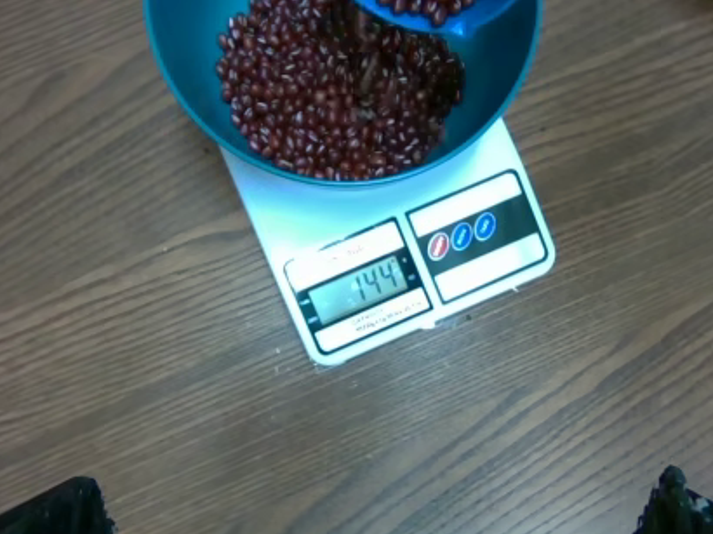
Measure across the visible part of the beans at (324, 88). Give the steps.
Real span ≈ 12.3 cm
Edges: (221, 88), (461, 88)
Apparent span = 461 − 221 = 240 px
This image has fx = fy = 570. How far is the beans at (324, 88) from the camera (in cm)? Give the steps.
Distance = focal length × real span / apparent span = 570 × 12.3 / 240 = 29.2 cm
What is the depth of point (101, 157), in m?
0.33
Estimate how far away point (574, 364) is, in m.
0.34
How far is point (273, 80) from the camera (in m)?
0.28
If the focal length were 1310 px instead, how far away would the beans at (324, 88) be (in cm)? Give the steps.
Distance = focal length × real span / apparent span = 1310 × 12.3 / 240 = 67.1 cm
